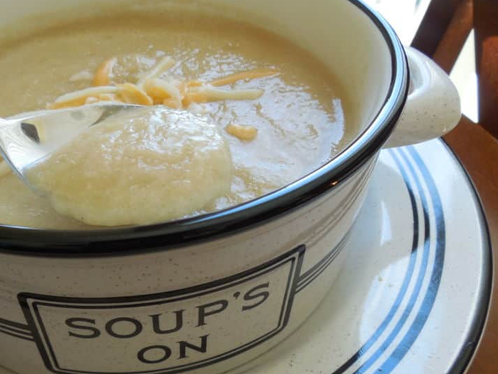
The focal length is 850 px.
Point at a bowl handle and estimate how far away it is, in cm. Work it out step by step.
Pixel: (425, 103)
Endpoints: (418, 141), (434, 62)
Apparent size = √((434 − 418)² + (141 − 62)²) = 81 px
Physical size ≈ 1.8 cm
Depth = focal length × physical size / apparent size = 850 × 1.8 / 81 = 18.9 cm
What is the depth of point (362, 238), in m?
0.205
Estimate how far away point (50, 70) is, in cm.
25.6
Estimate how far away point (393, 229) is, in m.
0.206
